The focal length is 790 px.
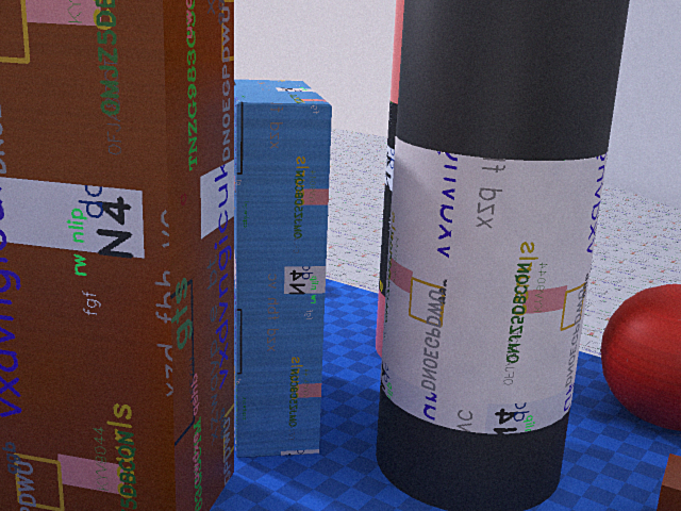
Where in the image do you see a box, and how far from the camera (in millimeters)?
[279,264], 350 millimeters

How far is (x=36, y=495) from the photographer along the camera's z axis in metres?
0.313

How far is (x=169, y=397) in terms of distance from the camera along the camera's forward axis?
28.5cm

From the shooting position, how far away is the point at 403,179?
1.069ft

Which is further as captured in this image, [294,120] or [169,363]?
[294,120]

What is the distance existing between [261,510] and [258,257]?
0.356 feet

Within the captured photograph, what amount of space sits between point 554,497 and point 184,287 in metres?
0.195

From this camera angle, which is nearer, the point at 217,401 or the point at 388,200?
the point at 217,401

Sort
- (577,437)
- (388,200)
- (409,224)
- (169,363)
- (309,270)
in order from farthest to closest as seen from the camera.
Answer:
(388,200), (577,437), (309,270), (409,224), (169,363)

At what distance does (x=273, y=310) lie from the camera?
356mm

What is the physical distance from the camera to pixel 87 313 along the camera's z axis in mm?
282

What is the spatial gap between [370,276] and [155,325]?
248.4cm

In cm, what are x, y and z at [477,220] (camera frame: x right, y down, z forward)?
(5.2, -1.3, 30.5)

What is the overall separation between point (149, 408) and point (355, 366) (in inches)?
8.04

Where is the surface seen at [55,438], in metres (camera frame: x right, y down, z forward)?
(-0.108, 0.069, 0.302)

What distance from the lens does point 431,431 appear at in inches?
13.31

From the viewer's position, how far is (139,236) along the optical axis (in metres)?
0.269

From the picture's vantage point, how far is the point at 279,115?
1.082 ft
